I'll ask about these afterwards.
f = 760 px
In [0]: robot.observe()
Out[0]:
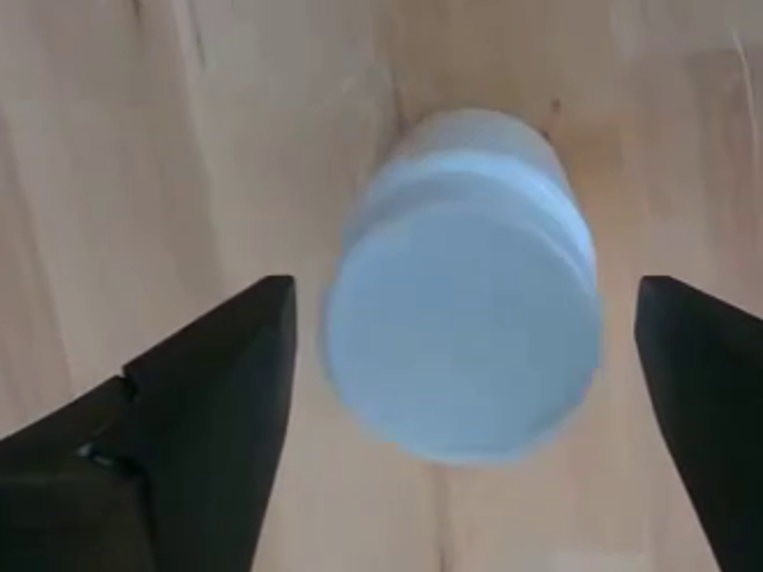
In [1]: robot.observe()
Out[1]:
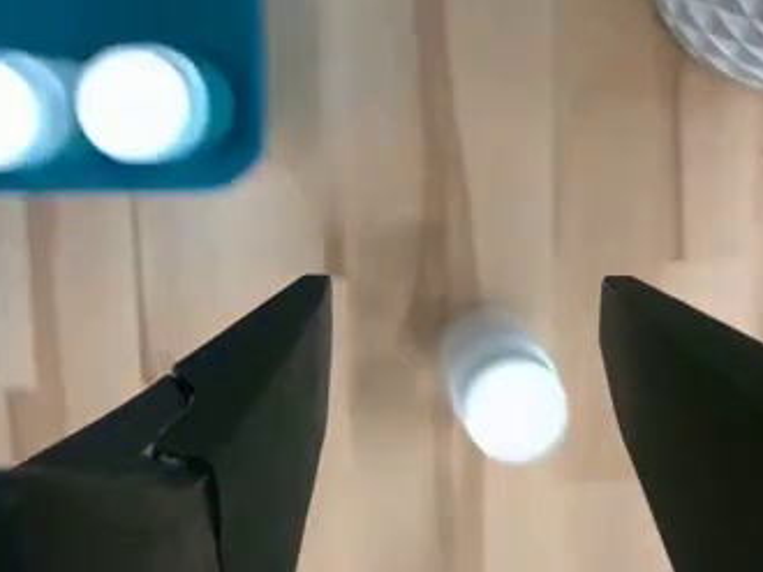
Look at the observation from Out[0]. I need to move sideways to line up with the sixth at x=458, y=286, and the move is 5 millimeters left.
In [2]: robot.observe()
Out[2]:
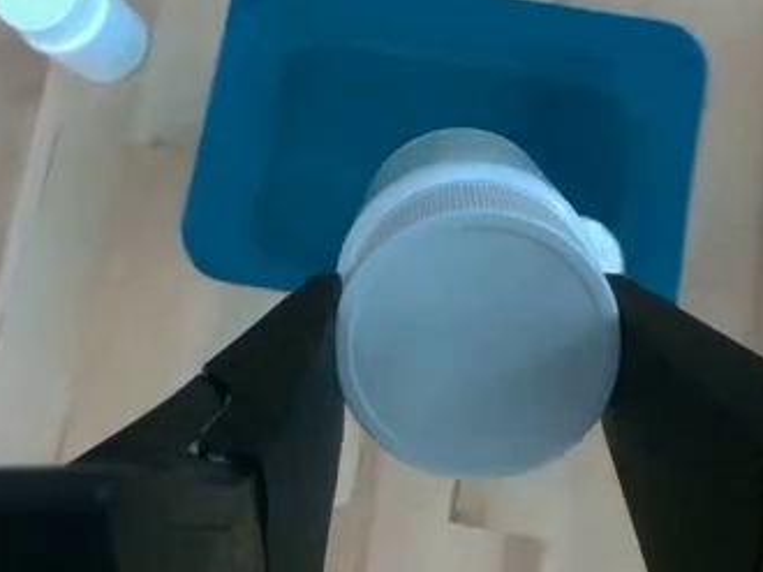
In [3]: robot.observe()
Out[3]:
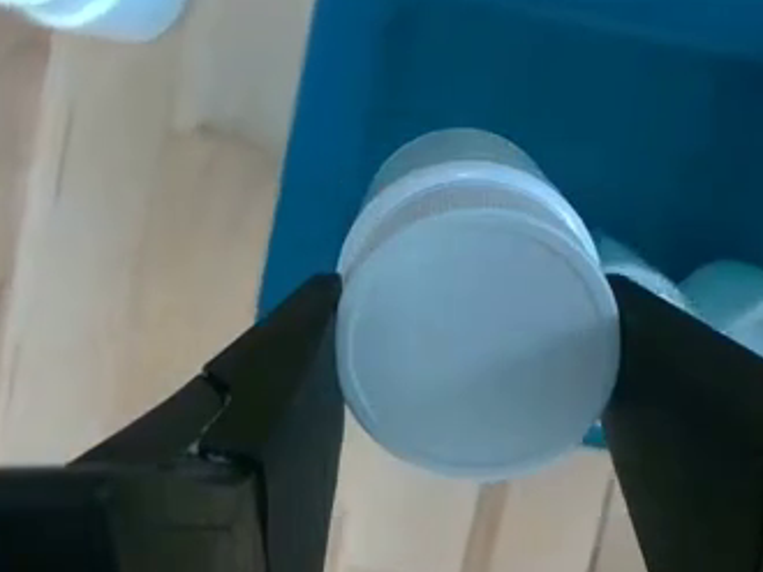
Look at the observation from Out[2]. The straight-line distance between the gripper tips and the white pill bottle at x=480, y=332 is 15 millimeters.
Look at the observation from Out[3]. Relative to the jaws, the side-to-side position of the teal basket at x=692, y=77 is 82 millimeters right.
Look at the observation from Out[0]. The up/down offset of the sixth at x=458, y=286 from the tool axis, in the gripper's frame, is 12 millimeters up.
